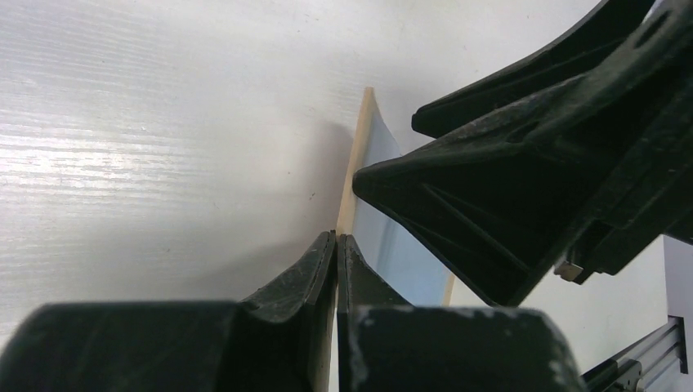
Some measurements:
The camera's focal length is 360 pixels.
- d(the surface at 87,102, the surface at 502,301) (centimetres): 18.3
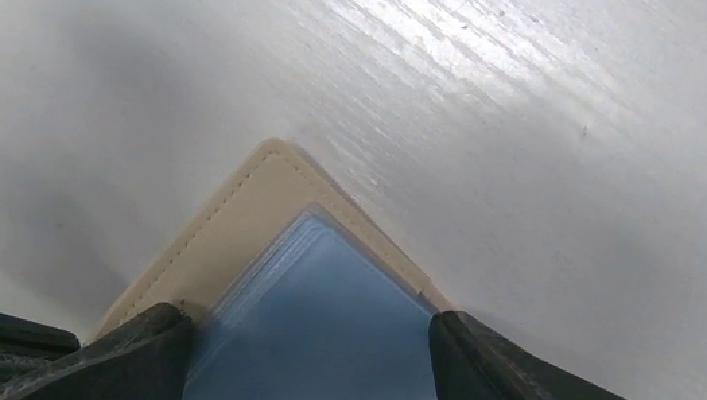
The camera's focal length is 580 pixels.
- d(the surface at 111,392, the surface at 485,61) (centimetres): 11.5
